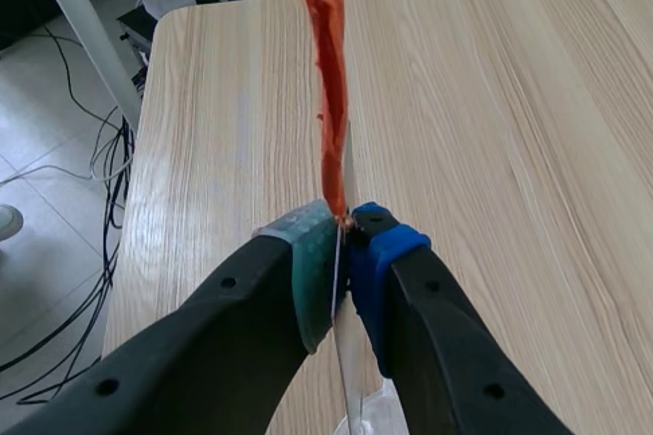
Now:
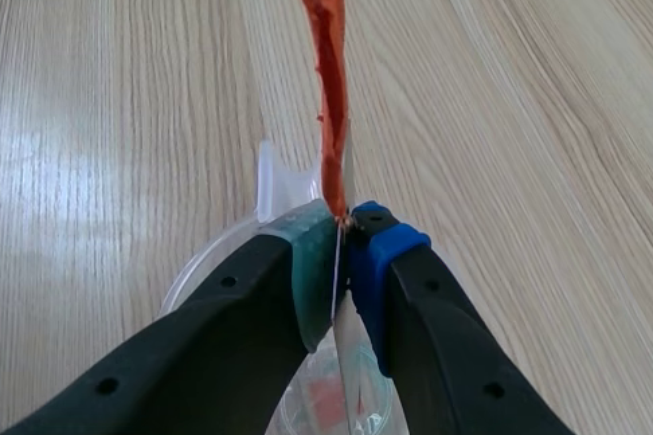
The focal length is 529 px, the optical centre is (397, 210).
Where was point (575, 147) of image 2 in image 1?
[605, 319]
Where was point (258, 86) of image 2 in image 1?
hidden
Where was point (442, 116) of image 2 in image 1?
[503, 283]
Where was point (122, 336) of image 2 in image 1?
out of view
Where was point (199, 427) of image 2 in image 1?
on the gripper
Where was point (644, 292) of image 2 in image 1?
out of view
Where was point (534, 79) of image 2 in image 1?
[577, 256]
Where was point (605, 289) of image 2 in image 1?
out of view
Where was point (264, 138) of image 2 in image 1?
hidden
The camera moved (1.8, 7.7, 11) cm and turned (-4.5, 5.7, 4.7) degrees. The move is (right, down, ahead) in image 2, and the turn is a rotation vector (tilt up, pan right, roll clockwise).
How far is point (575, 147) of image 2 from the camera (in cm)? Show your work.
Match in image 1: (605, 319)
Lens distortion: small
Without the rotation = (605, 319) rotated by (4.5, -5.7, -4.7) degrees = (550, 259)
Shift in y = 259 - 147 = 112 px
Pixels from centre = 259 - 210 = 49 px
Depth = (focal length * move down - pixels from centre * move ahead) / shift = (529 * 7.7 - 49 * 11) / 112 = (4073.3 - 539) / 112 = 3534.3 / 112 = 31.6 cm
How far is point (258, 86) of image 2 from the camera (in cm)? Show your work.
Match in image 1: hidden, so can't triangulate
Depth ≈ 32.6 cm
